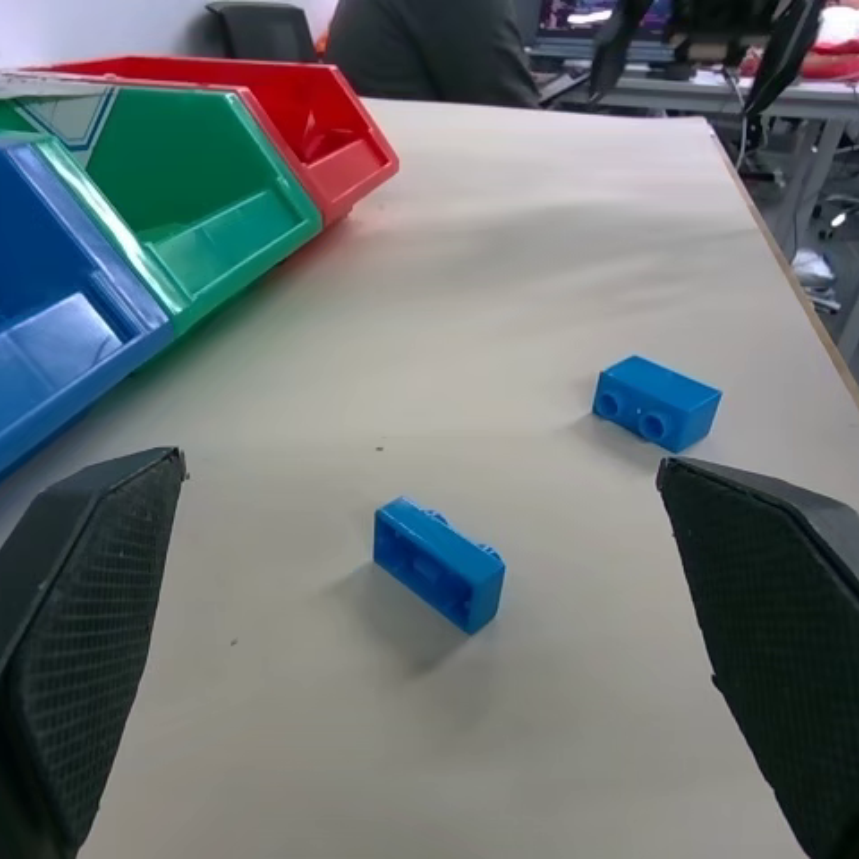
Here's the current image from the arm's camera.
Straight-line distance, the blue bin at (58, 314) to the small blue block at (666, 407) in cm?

17.6 cm

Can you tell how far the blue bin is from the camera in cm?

18.6 cm

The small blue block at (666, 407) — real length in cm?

3.8 cm

